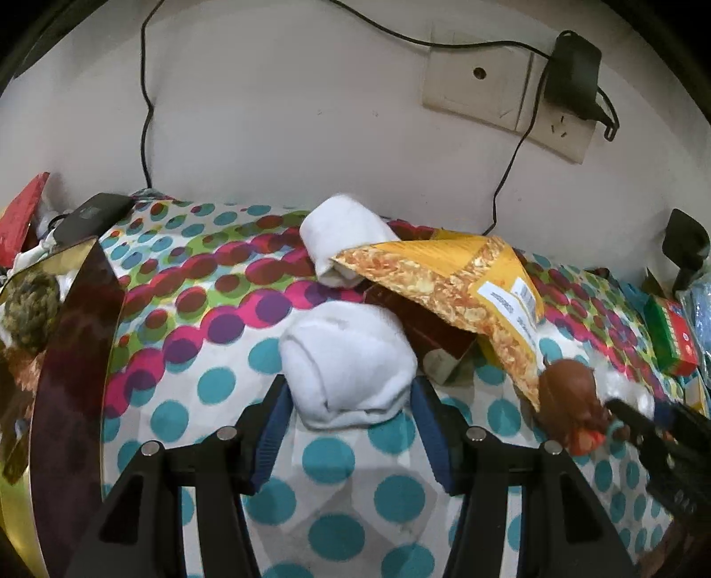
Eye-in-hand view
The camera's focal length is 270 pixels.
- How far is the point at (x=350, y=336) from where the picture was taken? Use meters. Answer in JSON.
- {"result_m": 0.110}
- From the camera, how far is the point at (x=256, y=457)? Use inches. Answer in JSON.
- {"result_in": 2.7}
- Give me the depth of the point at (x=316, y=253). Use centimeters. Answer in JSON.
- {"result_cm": 17.1}
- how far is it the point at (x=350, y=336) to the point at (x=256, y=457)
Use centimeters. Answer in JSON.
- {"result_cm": 6.0}
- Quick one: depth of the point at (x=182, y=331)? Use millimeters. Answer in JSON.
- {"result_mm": 151}
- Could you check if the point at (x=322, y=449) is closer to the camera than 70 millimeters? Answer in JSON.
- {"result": false}
